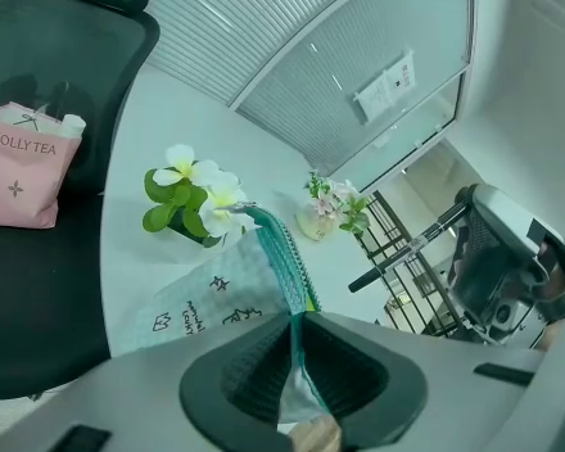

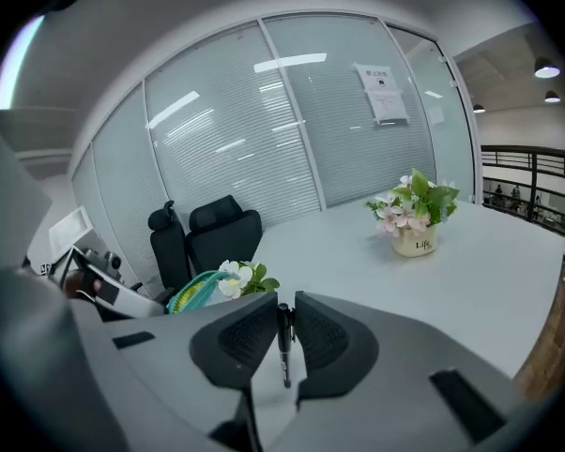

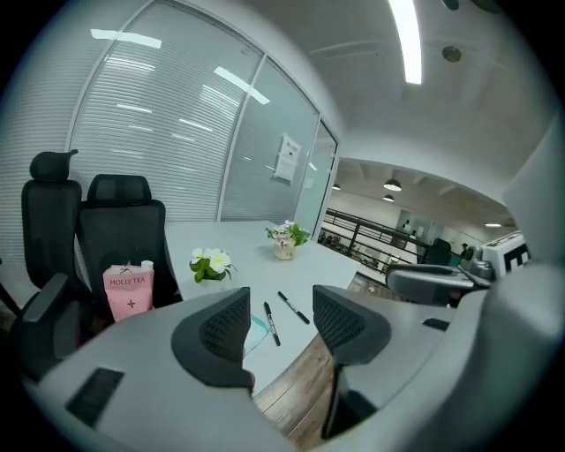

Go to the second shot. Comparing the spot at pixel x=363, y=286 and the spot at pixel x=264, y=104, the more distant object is the spot at pixel x=264, y=104.
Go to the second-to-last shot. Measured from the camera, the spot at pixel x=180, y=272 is 78.8 cm away.
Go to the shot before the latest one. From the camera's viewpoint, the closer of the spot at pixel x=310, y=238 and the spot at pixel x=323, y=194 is the spot at pixel x=310, y=238.
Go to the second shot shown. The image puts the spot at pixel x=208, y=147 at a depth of 82.3 cm.
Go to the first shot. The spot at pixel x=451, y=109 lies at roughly 154.5 cm from the camera.
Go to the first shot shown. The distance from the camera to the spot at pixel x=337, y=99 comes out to 97.5 cm.
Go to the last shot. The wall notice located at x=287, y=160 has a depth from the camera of 141.9 cm.
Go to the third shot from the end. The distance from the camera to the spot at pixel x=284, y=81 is 77.7 cm.
